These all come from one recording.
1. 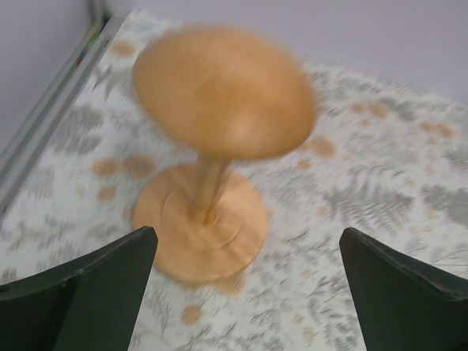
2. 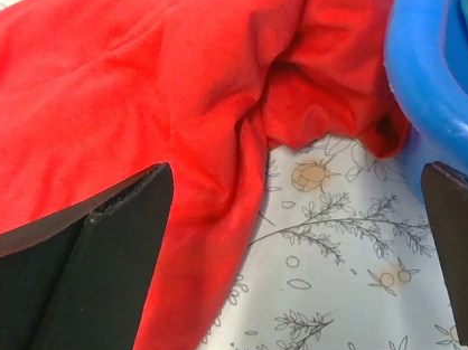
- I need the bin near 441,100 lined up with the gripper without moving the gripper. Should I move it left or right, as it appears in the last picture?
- Left
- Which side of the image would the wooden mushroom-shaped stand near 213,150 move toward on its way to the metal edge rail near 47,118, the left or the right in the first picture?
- Left
